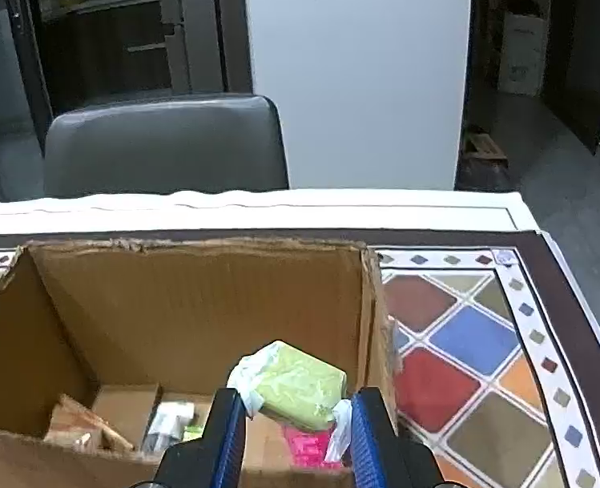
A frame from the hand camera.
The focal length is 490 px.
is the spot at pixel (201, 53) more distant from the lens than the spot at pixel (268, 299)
yes
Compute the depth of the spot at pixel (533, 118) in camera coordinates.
about 285.9 centimeters
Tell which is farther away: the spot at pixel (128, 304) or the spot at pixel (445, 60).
the spot at pixel (445, 60)
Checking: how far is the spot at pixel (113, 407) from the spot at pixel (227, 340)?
about 11.8 centimeters
